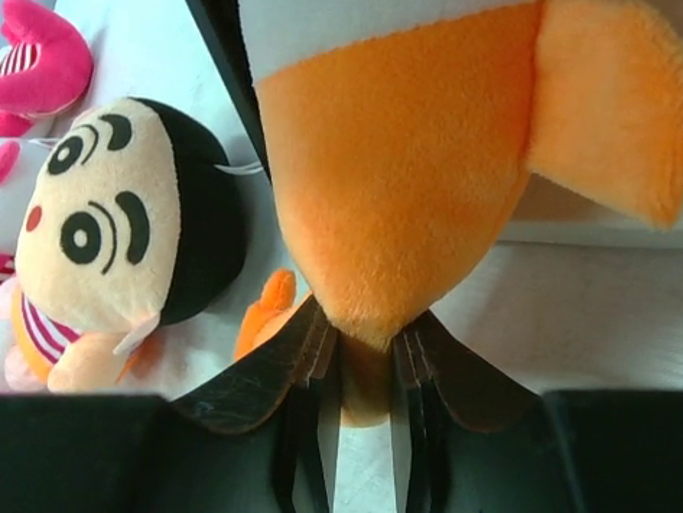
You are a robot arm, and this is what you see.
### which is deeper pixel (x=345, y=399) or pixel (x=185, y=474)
Pixel (x=345, y=399).

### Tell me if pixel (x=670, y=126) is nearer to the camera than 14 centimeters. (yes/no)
Yes.

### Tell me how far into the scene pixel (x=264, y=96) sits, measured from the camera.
About 11.2 centimeters.

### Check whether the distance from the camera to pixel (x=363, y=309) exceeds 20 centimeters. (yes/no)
No.

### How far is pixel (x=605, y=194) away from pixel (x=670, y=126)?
About 1.5 centimeters.

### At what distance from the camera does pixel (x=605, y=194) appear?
About 9.3 centimeters.

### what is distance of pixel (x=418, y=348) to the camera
About 10.1 centimeters.

